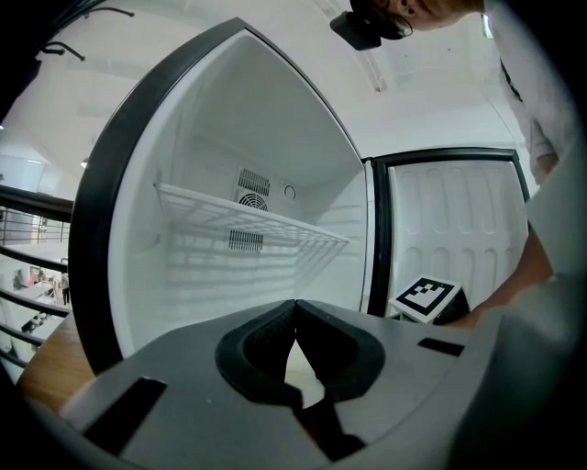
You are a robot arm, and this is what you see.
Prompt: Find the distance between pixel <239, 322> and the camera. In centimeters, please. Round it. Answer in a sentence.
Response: The estimated depth of pixel <239, 322> from the camera is 7 centimeters.

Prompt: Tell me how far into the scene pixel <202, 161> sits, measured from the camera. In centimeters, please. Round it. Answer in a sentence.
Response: In this image, the depth of pixel <202, 161> is roughly 22 centimeters.

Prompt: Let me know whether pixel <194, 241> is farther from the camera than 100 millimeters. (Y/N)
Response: Y

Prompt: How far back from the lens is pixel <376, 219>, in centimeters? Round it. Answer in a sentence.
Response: Pixel <376, 219> is at a depth of 29 centimeters.

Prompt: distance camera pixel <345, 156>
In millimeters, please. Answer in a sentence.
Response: Pixel <345, 156> sits 285 millimeters from the camera.

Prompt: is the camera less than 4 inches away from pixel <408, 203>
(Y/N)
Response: N

